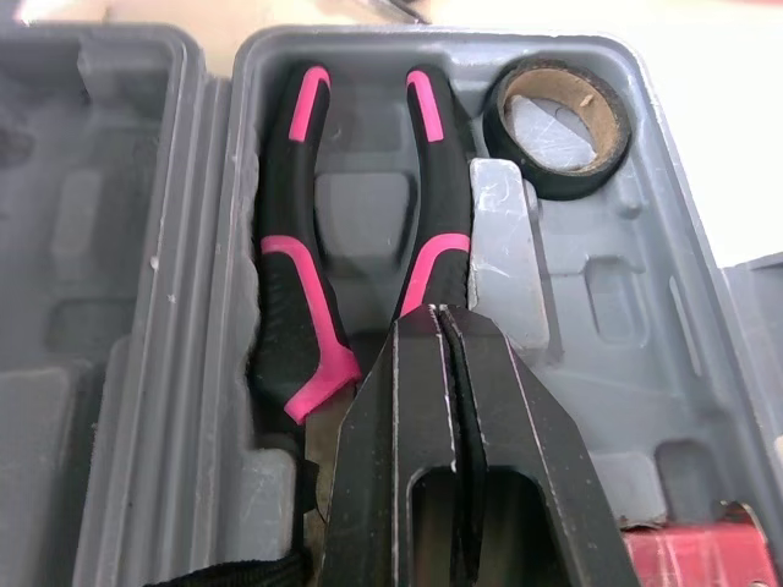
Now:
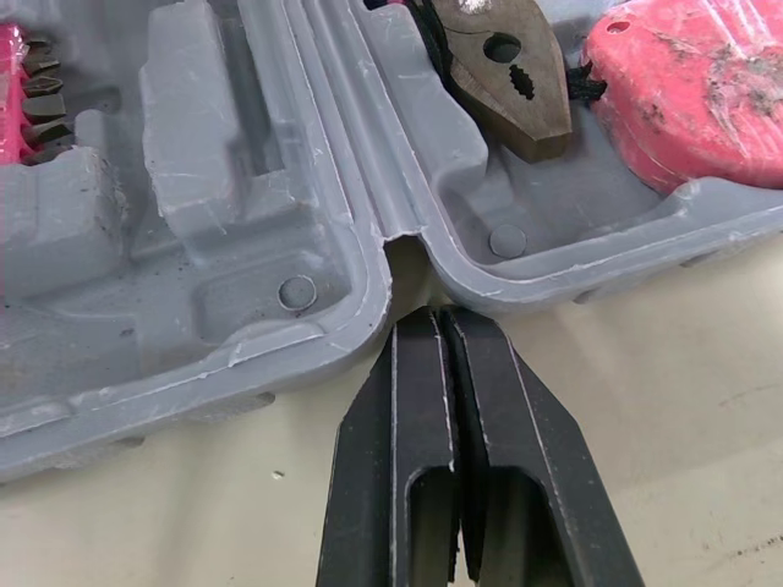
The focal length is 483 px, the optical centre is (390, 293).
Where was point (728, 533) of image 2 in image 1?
out of view
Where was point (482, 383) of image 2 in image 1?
on the gripper
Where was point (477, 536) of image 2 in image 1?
on the gripper
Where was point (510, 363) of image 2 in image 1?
on the gripper
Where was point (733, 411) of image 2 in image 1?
out of view
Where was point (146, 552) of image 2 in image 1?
out of view
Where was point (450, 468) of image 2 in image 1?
on the gripper
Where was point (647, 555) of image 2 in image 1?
out of view
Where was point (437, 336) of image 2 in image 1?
on the gripper
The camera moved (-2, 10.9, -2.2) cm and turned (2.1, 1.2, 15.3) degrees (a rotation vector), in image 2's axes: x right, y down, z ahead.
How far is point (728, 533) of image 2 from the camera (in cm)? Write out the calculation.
Match in image 1: out of view, so can't triangulate
Estimated depth ≈ 9.0 cm
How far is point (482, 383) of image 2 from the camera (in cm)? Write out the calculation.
Match in image 1: it moves with the camera, so can't triangulate
Estimated depth ≈ 6.8 cm
